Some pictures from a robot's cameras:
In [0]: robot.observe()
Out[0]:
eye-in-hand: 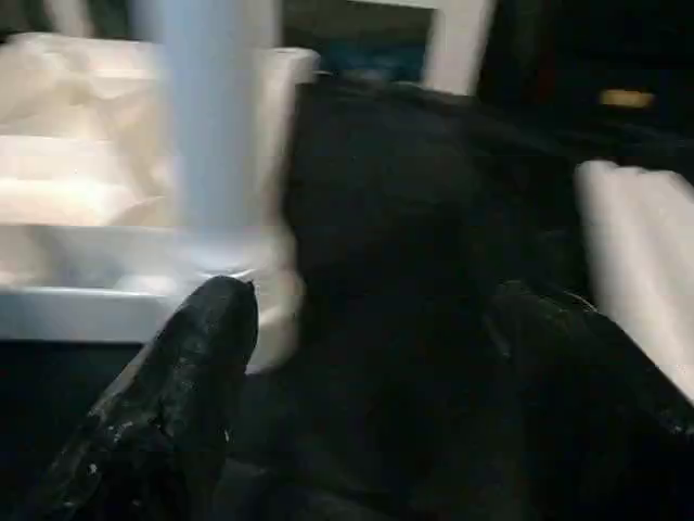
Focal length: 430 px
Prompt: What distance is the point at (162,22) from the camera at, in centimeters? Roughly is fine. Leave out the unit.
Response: 14

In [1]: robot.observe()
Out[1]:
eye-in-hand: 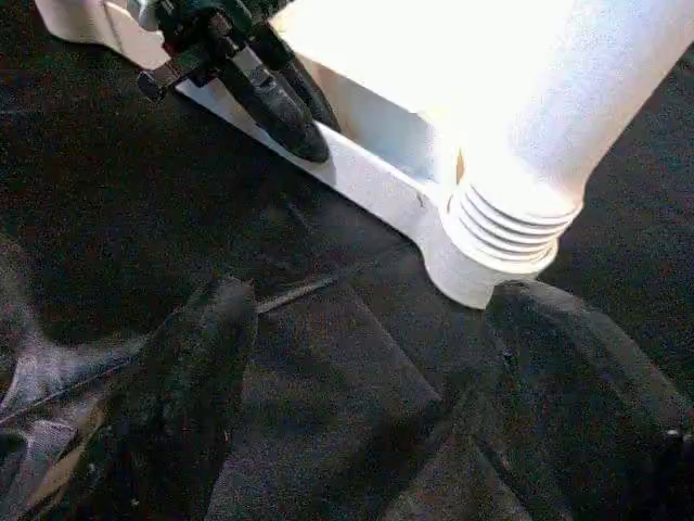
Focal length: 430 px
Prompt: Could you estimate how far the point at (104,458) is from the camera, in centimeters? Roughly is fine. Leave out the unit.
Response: 6

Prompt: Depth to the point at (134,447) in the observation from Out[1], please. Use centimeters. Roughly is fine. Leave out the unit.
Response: 6

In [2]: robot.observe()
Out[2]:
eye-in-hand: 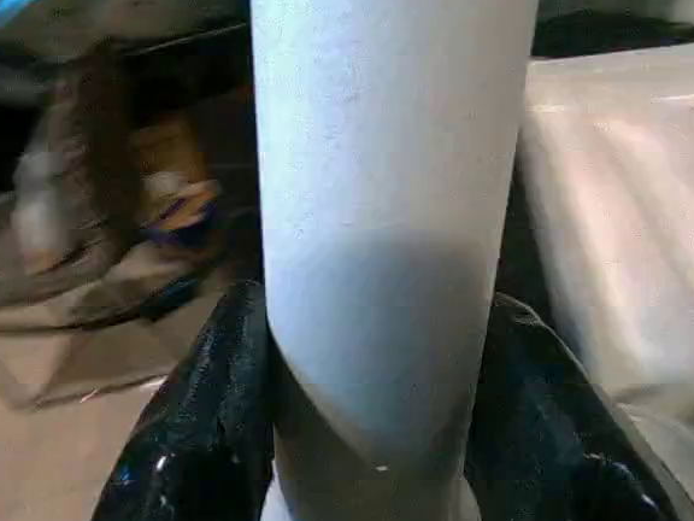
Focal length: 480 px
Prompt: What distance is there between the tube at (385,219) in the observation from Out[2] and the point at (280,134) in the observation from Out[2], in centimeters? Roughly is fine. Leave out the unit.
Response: 2

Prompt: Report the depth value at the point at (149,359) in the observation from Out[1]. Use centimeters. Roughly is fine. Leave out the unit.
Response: 7

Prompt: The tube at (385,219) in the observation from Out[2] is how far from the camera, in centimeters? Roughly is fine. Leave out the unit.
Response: 7

